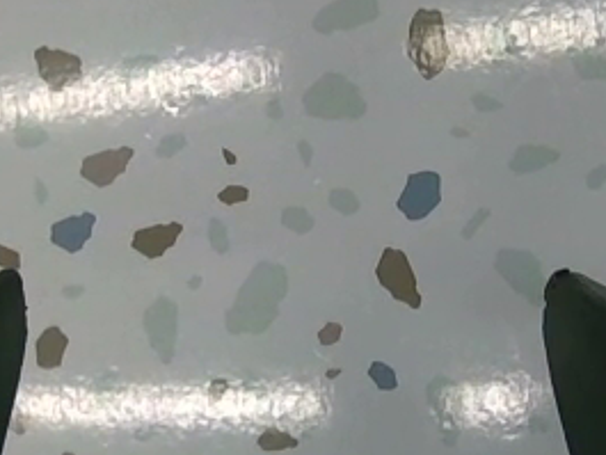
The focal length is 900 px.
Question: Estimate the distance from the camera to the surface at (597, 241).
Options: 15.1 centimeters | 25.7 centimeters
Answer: 25.7 centimeters

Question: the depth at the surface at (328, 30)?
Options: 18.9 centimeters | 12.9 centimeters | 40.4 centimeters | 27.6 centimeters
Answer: 27.6 centimeters

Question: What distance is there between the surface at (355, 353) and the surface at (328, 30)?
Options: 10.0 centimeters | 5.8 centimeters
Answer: 10.0 centimeters

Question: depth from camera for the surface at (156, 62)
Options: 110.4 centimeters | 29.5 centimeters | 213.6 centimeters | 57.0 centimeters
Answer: 29.5 centimeters

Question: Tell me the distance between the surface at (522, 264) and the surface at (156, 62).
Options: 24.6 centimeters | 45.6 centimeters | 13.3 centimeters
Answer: 13.3 centimeters

